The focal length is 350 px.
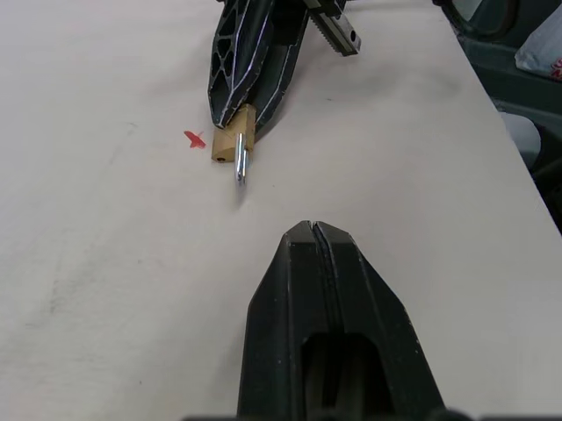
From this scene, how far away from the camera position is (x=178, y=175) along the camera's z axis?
15.0 centimetres

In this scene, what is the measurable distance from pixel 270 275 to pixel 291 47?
0.133 metres

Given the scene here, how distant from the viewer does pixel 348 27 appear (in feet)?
0.599

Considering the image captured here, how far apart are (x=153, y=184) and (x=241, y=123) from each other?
0.155 ft

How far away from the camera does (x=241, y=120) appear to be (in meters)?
0.158

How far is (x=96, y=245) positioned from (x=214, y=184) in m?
0.051

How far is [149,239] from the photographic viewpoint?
129mm

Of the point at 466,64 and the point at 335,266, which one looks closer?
the point at 335,266

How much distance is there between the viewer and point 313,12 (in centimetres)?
16.5

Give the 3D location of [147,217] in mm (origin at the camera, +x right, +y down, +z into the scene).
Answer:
(-52, 2, 135)

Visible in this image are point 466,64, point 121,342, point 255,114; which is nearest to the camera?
point 121,342

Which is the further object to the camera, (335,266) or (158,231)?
(158,231)

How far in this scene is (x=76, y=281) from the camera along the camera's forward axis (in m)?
0.117

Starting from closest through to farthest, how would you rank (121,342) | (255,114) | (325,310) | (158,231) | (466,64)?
1. (325,310)
2. (121,342)
3. (158,231)
4. (255,114)
5. (466,64)

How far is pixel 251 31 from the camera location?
156 millimetres

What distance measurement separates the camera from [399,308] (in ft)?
0.212

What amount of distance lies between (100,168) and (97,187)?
0.037 feet

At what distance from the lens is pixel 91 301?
113 mm

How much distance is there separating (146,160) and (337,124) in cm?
9.4

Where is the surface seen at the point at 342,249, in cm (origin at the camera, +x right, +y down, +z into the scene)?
(1.3, 0.8, 7.4)

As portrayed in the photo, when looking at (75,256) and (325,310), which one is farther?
(75,256)

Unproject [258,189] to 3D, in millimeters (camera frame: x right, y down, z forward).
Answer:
(-10, -10, 148)
